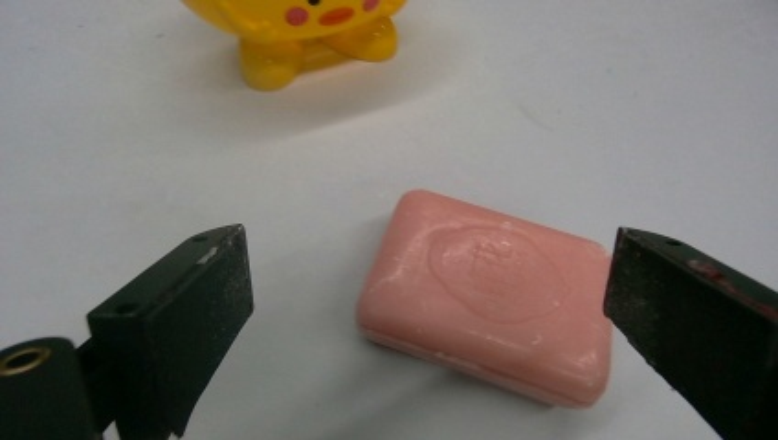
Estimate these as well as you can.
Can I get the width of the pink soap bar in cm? 7.5
